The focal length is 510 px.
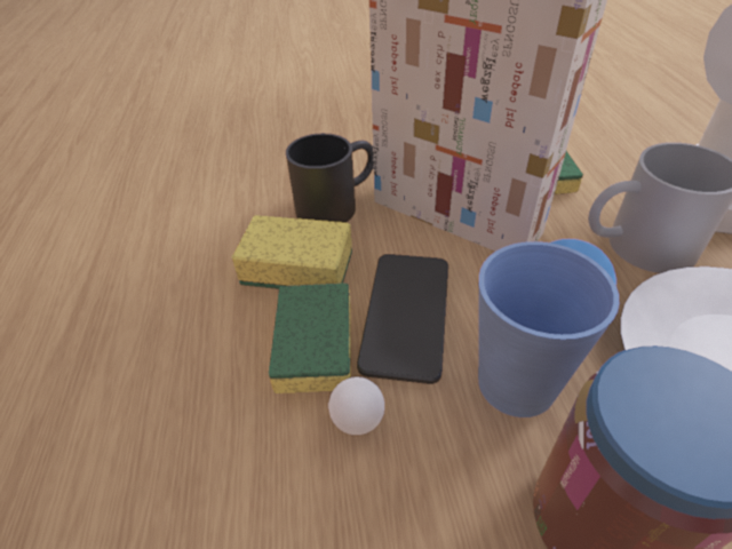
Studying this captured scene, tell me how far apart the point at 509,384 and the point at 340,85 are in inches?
23.45

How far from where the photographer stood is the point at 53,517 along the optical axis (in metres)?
0.335

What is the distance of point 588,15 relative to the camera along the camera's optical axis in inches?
13.55

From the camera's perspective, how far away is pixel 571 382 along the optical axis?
39.5 cm

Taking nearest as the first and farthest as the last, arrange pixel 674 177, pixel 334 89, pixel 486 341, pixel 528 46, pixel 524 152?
pixel 486 341, pixel 528 46, pixel 524 152, pixel 674 177, pixel 334 89

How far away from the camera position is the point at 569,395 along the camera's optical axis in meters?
0.387

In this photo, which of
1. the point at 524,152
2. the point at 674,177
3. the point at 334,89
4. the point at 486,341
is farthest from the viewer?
the point at 334,89

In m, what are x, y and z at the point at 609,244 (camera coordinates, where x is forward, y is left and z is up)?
(0.507, -0.244, 0.030)

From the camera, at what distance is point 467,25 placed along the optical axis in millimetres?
386

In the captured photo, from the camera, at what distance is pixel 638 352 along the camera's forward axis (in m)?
0.254

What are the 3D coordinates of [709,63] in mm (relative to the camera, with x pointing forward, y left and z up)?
(461, -313, 192)

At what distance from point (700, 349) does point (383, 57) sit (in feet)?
1.183

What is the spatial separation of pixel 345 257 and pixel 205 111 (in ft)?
1.335

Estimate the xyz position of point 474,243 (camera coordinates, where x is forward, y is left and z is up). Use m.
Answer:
(0.515, -0.110, 0.032)

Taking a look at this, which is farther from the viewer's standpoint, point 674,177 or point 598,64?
point 598,64

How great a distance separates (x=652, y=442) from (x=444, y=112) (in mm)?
315

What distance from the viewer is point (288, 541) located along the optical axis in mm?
319

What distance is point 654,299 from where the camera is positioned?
17.06 inches

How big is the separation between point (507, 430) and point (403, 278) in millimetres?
165

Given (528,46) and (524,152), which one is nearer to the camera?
(528,46)

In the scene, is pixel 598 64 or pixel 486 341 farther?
pixel 598 64

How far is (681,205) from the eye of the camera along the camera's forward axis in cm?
42.4

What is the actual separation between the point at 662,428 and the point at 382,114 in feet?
1.192
